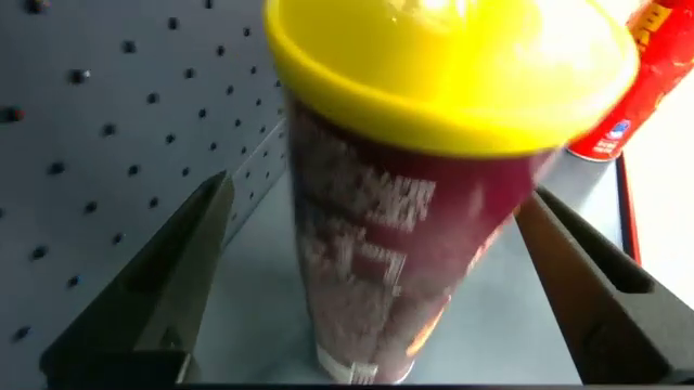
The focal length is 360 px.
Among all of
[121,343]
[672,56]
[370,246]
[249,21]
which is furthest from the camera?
[672,56]

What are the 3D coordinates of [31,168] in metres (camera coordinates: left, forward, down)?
(0.118, 0.132, -0.013)

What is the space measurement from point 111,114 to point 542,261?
0.584 feet

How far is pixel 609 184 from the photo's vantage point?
1.026 ft

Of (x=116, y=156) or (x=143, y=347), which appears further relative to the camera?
(x=116, y=156)

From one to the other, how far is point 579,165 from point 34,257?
39.4 cm

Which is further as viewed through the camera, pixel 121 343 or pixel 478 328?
pixel 478 328

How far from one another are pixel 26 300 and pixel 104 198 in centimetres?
5.0

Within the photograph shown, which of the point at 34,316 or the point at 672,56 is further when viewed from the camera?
the point at 672,56

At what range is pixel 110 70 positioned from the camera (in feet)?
0.483

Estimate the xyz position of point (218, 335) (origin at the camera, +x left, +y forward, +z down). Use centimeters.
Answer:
(8.1, 22.4, 8.5)

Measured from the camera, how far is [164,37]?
166mm

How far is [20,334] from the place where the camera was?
0.147 m

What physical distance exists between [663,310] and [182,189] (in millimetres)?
214

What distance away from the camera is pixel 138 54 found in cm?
15.7

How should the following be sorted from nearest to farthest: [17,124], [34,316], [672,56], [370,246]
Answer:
[370,246] → [17,124] → [34,316] → [672,56]

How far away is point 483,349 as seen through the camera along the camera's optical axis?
222 mm

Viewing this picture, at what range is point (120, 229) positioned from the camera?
17.7 cm

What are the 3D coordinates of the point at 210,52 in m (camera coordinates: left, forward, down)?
(0.076, 0.198, -0.084)

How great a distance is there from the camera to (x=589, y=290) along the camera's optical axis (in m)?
0.085

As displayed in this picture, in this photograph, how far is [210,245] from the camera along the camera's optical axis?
10.2 centimetres

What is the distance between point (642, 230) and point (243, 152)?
1.085ft

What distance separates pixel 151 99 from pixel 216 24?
0.189ft
